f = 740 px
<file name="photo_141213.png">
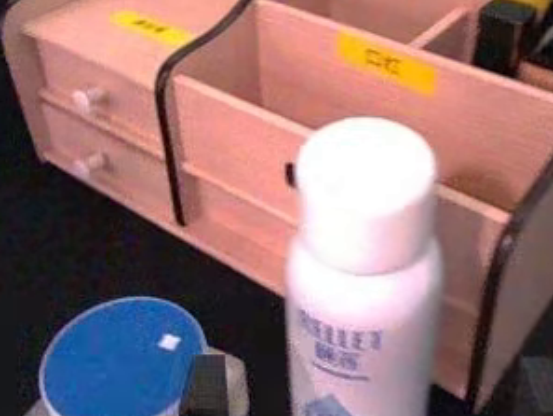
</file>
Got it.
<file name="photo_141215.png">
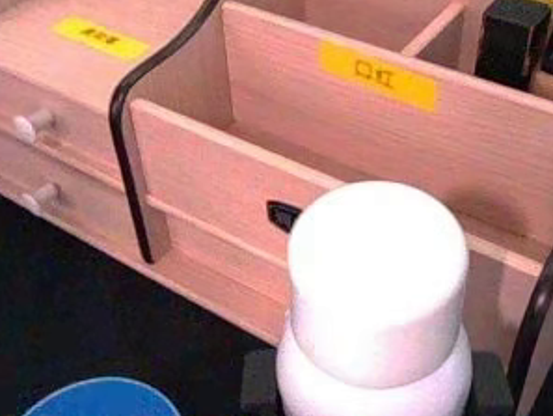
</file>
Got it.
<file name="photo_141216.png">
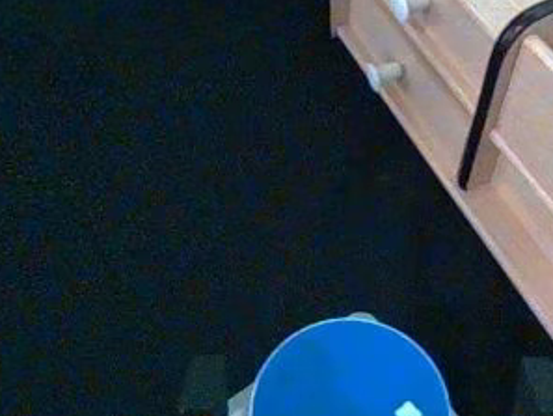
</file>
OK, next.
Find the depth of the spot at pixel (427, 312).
~27.2 centimetres
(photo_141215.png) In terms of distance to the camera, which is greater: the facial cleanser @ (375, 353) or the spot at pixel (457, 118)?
the spot at pixel (457, 118)
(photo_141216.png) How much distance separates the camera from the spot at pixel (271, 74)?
~34.0 centimetres
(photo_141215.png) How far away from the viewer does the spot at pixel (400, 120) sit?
~27.3 centimetres
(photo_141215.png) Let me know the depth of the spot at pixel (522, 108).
~23.7 centimetres
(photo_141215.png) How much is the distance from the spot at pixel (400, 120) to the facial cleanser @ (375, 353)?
~15.8 centimetres
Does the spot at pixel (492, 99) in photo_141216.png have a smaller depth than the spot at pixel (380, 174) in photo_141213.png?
no
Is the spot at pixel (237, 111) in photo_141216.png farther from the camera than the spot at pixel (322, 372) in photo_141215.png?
yes
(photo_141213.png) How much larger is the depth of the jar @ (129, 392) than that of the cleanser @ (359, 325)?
~5.2 centimetres
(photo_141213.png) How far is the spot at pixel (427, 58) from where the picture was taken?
~29.3 centimetres
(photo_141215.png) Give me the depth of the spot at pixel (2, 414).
~28.7 centimetres
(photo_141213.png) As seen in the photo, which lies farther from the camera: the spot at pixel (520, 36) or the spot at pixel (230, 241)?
the spot at pixel (230, 241)
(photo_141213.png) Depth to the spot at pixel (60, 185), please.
~40.9 centimetres
